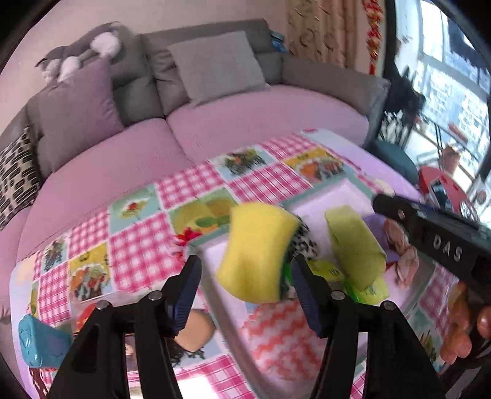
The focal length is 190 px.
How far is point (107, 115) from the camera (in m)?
0.537
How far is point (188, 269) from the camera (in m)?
0.102
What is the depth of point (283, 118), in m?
0.550
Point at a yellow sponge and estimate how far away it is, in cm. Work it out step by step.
Position in the image: (263, 230)
Opposite edges: (244, 301), (268, 204)
Apparent size = √((268 - 244)² + (301 - 204)²) = 100 px
Actual size ≈ 9.8 cm
Depth = focal length × actual size / apparent size = 190 × 9.8 / 100 = 18.6 cm
